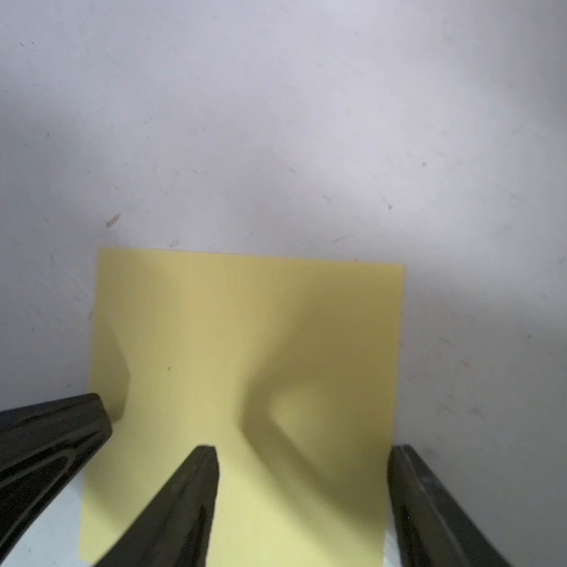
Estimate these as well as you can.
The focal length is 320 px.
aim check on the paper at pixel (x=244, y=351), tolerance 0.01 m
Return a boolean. False
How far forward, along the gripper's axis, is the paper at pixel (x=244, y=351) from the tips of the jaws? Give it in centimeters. 2.4
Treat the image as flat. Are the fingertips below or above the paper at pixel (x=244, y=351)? Below
